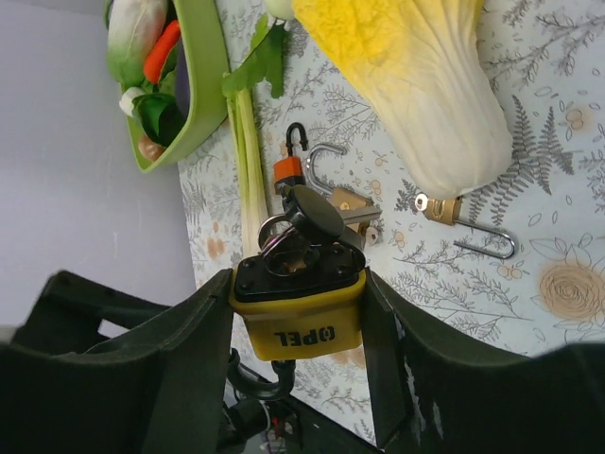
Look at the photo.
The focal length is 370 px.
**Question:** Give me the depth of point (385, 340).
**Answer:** Around 10.6 cm.

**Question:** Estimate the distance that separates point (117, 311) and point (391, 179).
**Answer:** Around 27.3 cm.

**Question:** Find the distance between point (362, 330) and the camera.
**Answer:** Around 14.4 cm.

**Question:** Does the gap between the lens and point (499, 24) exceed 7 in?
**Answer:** Yep.

